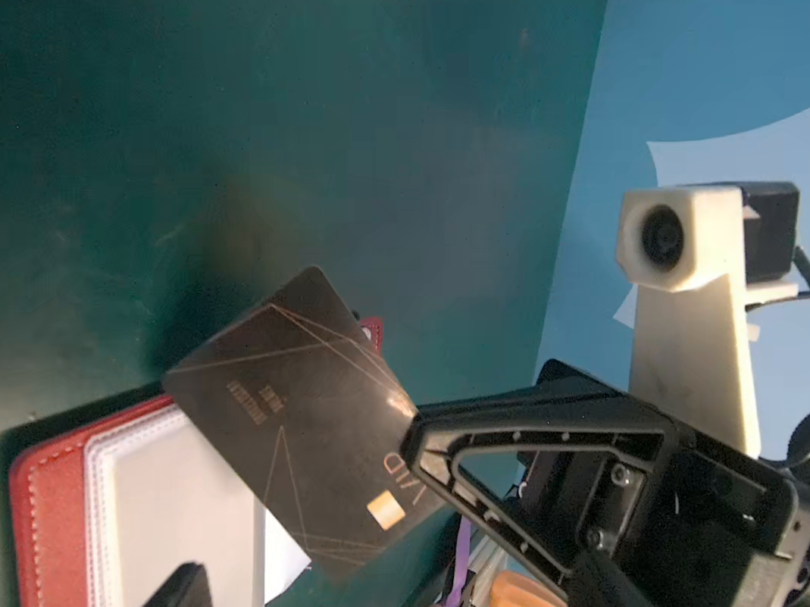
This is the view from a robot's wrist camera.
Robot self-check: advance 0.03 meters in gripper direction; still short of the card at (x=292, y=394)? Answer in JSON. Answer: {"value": true}
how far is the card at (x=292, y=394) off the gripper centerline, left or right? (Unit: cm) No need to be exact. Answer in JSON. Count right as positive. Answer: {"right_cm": -3}
